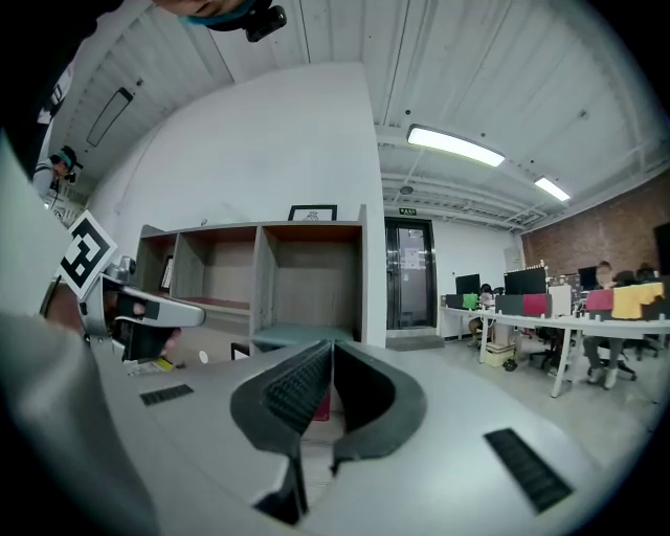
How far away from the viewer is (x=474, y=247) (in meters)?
2.958

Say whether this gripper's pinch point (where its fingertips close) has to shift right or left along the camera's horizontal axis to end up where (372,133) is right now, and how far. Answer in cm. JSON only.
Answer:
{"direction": "right", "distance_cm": 16.5}

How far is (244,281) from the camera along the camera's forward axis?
474 mm

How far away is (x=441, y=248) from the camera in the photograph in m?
3.038

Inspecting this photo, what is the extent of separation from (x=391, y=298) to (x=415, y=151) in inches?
100.80

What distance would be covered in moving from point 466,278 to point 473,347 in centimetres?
133.6

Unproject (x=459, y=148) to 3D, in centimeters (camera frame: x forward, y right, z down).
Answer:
(109.1, 121.2, -116.0)

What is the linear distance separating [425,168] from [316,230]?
2.455 meters

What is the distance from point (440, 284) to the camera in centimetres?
292.3

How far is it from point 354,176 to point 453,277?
3485mm

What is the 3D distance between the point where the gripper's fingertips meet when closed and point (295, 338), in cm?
24.1

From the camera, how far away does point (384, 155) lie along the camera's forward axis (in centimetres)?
179.4

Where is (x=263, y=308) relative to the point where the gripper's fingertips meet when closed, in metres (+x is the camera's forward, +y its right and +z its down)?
(0.265, -0.173, 0.052)

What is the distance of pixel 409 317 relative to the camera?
297.6cm

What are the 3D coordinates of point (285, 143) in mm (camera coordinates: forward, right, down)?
(554, -210, -519)

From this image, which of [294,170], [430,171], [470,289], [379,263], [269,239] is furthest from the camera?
[470,289]

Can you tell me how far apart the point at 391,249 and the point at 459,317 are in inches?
82.29

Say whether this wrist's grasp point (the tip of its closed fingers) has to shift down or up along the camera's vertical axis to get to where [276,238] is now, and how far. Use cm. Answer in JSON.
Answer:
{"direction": "up", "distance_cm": 13.7}

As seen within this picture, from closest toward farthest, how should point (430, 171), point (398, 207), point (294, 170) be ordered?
point (294, 170)
point (430, 171)
point (398, 207)

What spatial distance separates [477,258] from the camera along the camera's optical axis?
2.914 meters

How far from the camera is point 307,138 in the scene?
0.554 m

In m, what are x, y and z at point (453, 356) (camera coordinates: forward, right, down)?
(2.011, 1.928, 1.461)

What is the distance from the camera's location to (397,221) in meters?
3.301

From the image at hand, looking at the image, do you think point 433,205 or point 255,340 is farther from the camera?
point 433,205

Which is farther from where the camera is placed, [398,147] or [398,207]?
[398,207]

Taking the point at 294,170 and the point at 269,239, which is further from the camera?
the point at 294,170

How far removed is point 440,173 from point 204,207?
2.832 metres
